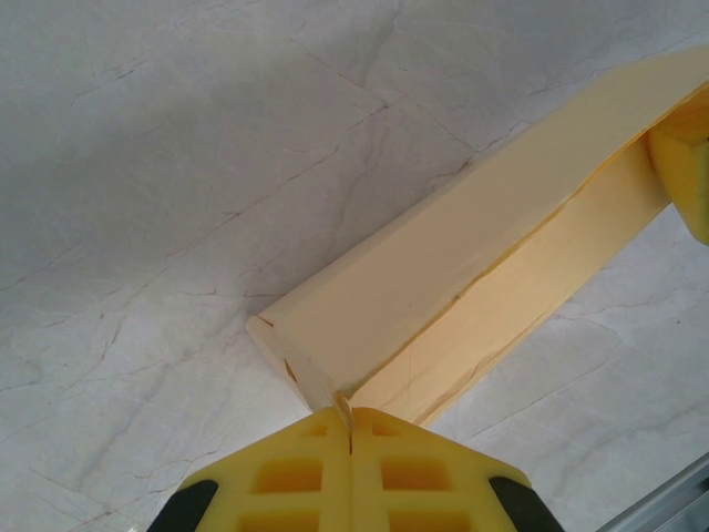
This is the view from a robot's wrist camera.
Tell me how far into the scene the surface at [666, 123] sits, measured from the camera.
131 millimetres

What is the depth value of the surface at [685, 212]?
131 millimetres

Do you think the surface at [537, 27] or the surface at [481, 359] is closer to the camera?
the surface at [481, 359]

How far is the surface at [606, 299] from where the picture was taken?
266 millimetres

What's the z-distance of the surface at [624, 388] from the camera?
269 millimetres

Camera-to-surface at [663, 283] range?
277 millimetres

